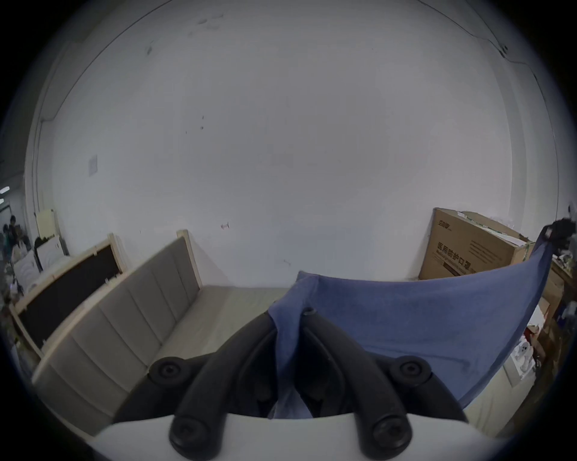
Query: Tell me the distance from the viewpoint to the spot at (303, 132).
Result: 72.2 centimeters.
Query: Tell me the distance from the viewpoint to the spot at (274, 177).
Result: 80.2 centimeters.
Query: Tell me the distance from the viewpoint to the spot at (385, 213).
Result: 83.3 centimeters.
Query: Tell me the distance from the viewpoint to the spot at (159, 324).
Result: 55.9 centimeters.
Query: Tell me the distance from the viewpoint to the spot at (404, 222).
Result: 84.3 centimeters.
Query: Tell me the distance from the viewpoint to the spot at (371, 224).
Result: 85.7 centimeters.
Query: From where this photo was taken, how far away is the spot at (394, 194)?
Result: 79.5 centimeters.
Query: Distance, the spot at (394, 194) to the spot at (303, 132)?
Result: 57.0 centimeters.
